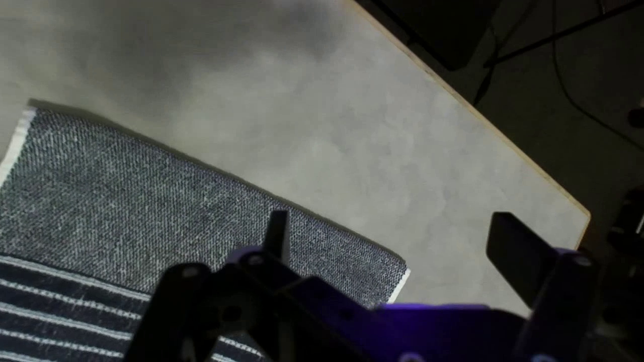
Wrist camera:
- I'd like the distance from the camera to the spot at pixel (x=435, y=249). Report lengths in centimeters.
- ~50.2 centimeters
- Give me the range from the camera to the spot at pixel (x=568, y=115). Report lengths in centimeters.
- ~179.7 centimeters
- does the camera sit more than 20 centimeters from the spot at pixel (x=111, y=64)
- yes
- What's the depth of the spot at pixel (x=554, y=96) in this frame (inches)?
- ~68.8 inches
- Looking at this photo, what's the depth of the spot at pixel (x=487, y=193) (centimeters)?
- ~52.9 centimeters
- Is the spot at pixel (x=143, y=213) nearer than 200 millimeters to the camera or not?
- no
